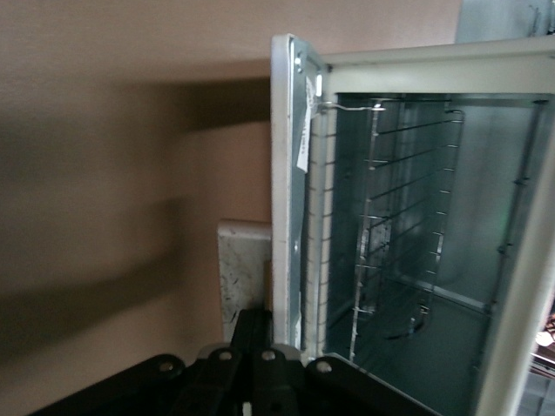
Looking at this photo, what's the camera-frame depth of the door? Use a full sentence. The distance from the camera to the door is 0.133 m.
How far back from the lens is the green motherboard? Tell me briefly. I don't see any green motherboard in this image.
